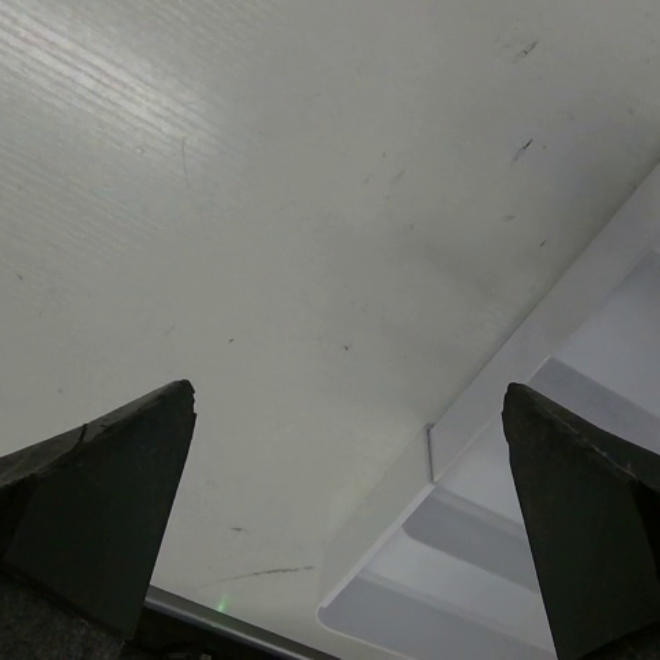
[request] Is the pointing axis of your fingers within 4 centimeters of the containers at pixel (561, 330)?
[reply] Nope.
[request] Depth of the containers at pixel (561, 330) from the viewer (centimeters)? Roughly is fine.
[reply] 22 centimeters.
